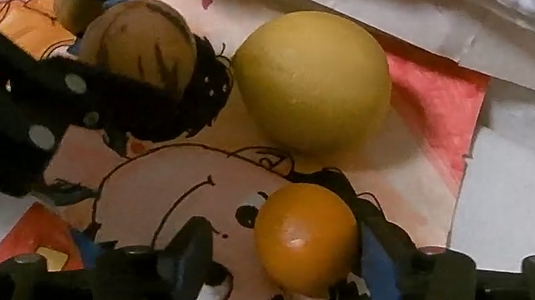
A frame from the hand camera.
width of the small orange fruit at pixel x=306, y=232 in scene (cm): 3.5
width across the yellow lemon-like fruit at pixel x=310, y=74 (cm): 5.7
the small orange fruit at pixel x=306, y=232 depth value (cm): 14.7
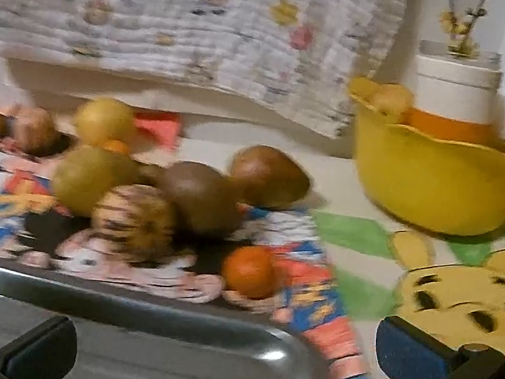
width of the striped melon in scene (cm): 5.6
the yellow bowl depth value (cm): 34.9
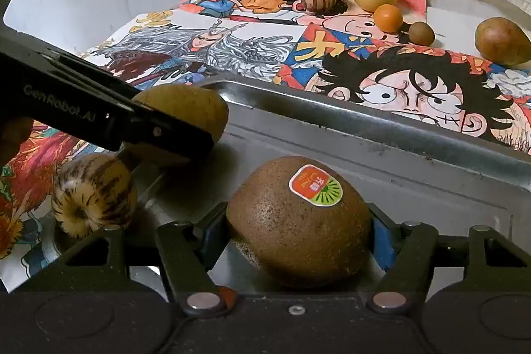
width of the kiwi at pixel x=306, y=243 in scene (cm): 5.6
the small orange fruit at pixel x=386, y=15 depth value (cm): 33.7
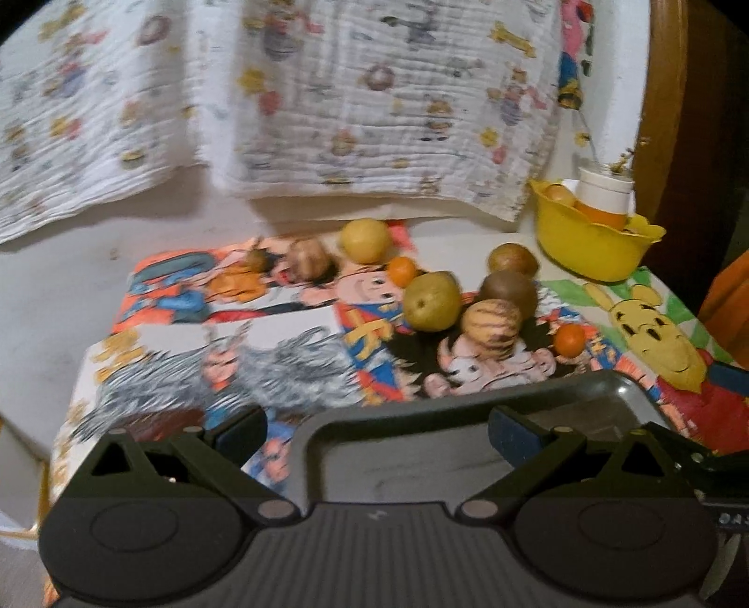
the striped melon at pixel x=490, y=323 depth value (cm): 27.6
